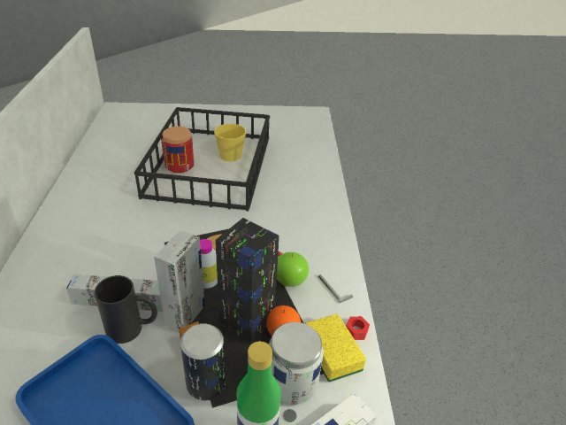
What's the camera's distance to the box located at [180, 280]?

806 mm

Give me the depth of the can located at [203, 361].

708 mm

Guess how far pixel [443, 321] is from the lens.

2056 mm

